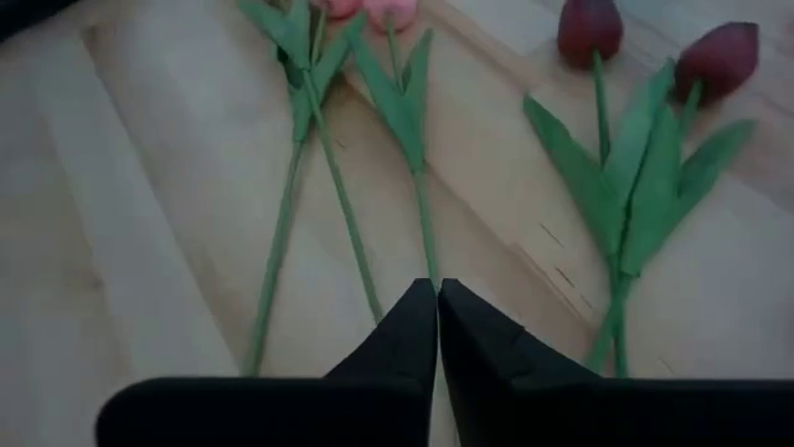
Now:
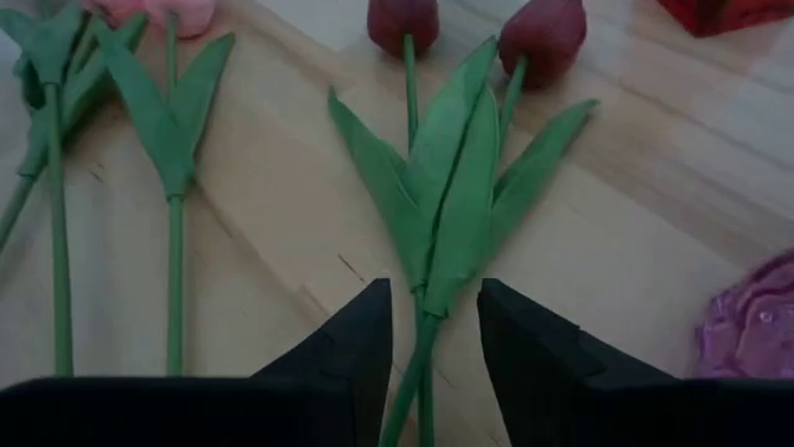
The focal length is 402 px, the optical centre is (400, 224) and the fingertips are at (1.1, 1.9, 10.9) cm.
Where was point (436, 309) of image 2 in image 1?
[631, 270]
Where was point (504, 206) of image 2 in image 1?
[681, 203]
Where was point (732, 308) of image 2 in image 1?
out of view
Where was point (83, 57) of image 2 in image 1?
[320, 47]
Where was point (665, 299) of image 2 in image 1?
out of view
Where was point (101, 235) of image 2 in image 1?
[355, 189]
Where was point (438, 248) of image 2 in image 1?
[631, 229]
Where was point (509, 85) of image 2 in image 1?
[686, 104]
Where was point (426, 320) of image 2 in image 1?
[621, 279]
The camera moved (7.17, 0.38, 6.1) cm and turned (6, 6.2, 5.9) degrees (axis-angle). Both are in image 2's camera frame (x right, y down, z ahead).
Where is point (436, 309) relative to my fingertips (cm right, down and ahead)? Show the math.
Same point in image 1: (631, 270)
Lens distortion: small
With the camera's turn undone = (631, 270) rotated by (-6, -6.2, -5.9) degrees = (584, 289)
Disparity in x = 584 - 436 = 148 px
Pixels from centre = 584 - 400 = 184 px
Depth = (focal length * move right - pixels from centre * move ahead) / disparity = (402 * 7.17 - 184 * 6.1) / 148 = (2882.34 - 1122.4) / 148 = 1759.94 / 148 = 11.9 cm
Right of the camera = (x - centre x) * depth / focal length = (436 - 400) * 11.9 / 402 = 1.1 cm
Down from the camera = (y - centre y) * depth / focal length = (309 - 224) * 11.9 / 402 = 2.5 cm
From the fingertips = (right, down, depth) - fingertips = (1.1, 2.5, 11.9) - (1.1, 1.9, 10.9) = (0.0, 0.6, 1.0) cm
Is that point where the fingertips would close? maybe
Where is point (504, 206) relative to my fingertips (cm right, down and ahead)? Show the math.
Same point in image 1: (681, 203)
Lens distortion: small
With the camera's turn undone = (681, 203) rotated by (-6, -6.2, -5.9) degrees = (619, 220)
Disparity in x = 619 - 504 = 115 px
Pixels from centre = 619 - 400 = 219 px
Depth = (focal length * move right - pixels from centre * move ahead) / disparity = (402 * 7.17 - 219 * 6.1) / 115 = (2882.34 - 1335.9) / 115 = 1546.44 / 115 = 13.4 cm
Right of the camera = (x - centre x) * depth / focal length = (504 - 400) * 13.4 / 402 = 3.5 cm
Down from the camera = (y - centre y) * depth / focal length = (206 - 224) * 13.4 / 402 = -0.6 cm
From the fingertips = (right, down, depth) - fingertips = (3.5, -0.6, 13.4) - (1.1, 1.9, 10.9) = (2.4, -2.5, 2.5) cm
Is that point where the fingertips would close? no
